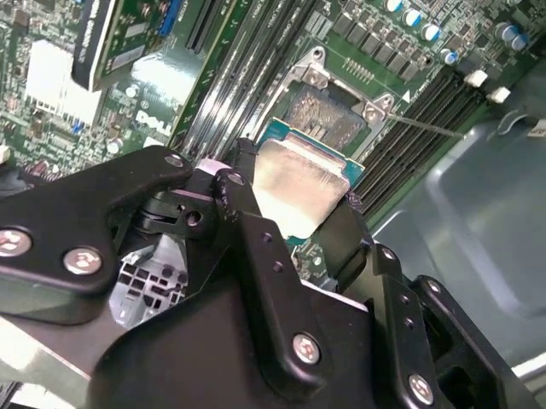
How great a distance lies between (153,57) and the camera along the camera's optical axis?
0.213 meters

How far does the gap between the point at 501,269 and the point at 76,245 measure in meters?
0.194

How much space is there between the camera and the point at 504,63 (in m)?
0.209

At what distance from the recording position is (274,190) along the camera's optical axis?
144 mm

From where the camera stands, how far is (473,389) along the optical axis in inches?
3.30

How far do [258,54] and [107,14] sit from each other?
93 mm

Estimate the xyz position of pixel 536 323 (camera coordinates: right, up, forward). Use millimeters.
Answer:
(115, -53, 146)

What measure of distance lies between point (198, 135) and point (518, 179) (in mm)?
201

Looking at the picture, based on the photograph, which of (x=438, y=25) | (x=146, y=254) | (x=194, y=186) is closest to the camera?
(x=194, y=186)

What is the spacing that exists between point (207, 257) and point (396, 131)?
0.183 meters

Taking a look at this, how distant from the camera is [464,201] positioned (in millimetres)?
216

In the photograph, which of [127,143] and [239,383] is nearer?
[239,383]

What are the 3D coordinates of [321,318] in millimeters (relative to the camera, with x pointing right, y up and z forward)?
(12, -28, 81)

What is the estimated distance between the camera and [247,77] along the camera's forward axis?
0.709ft

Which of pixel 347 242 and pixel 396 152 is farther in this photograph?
pixel 396 152

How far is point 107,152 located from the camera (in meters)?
0.254

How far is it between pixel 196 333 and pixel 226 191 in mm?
49

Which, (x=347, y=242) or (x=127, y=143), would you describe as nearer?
(x=347, y=242)

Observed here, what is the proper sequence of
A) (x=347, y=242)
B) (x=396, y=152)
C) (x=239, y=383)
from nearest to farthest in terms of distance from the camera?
(x=239, y=383)
(x=347, y=242)
(x=396, y=152)

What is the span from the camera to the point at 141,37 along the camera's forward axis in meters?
0.171

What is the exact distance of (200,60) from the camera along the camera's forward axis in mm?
213

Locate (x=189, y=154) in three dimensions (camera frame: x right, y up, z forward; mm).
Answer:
(-60, 35, 248)

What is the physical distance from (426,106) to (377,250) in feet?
0.490
